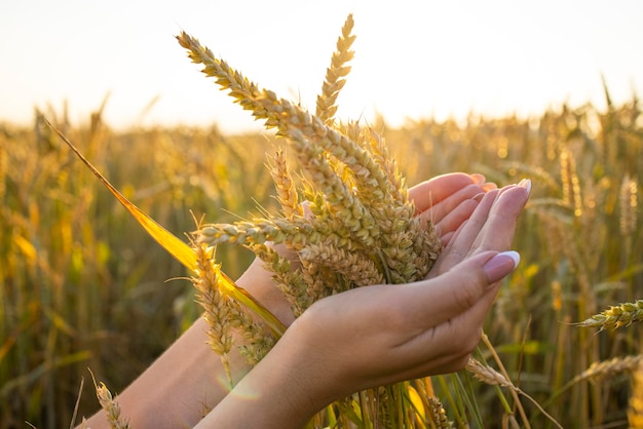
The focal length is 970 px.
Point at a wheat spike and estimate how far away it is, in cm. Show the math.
Position in the image: (214, 305)
Edge pixels: (200, 244), (231, 385)
Apparent span = sqrt((231 - 200)**2 + (385 - 244)**2) = 144 px
Actual span ~ 7.8 cm
Depth = focal length * actual span / apparent span = 970 * 7.8 / 144 = 52.5 cm
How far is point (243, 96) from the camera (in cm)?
46.1
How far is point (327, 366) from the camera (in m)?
0.53
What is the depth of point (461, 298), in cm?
48.8
